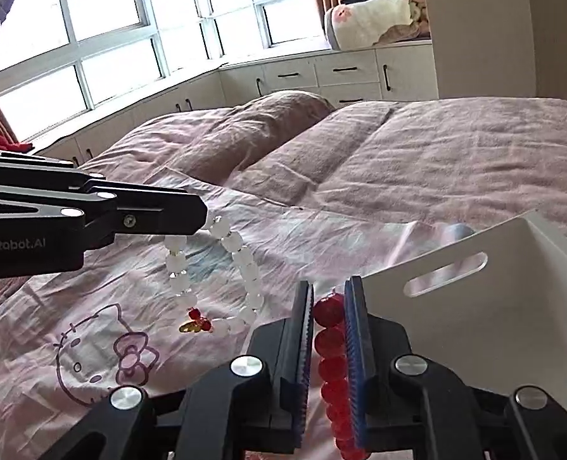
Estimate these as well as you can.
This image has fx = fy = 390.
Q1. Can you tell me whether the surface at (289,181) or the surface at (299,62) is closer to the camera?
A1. the surface at (289,181)

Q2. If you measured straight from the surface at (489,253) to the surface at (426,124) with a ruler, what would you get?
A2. 524 millimetres

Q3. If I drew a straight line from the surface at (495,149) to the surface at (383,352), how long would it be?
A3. 619 millimetres

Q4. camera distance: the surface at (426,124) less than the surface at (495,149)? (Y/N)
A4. N

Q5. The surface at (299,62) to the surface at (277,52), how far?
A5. 326 millimetres

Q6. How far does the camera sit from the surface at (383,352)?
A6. 86 millimetres

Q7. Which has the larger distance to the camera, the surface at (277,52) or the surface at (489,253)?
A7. the surface at (277,52)

